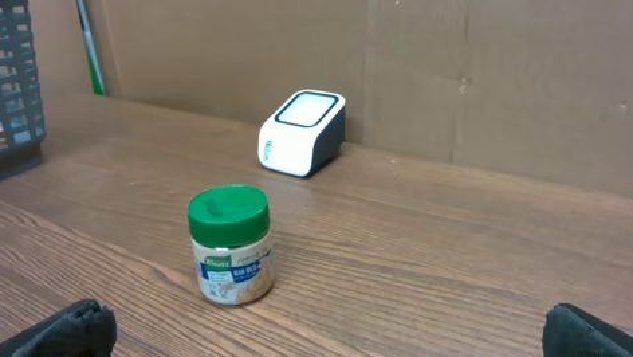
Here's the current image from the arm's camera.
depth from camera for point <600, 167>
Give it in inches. 21 in
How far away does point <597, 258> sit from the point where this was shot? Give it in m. 0.42 m
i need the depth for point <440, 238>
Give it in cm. 46 cm
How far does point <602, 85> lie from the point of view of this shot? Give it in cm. 50 cm
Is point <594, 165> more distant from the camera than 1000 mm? nope
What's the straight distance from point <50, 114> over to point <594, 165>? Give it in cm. 96 cm
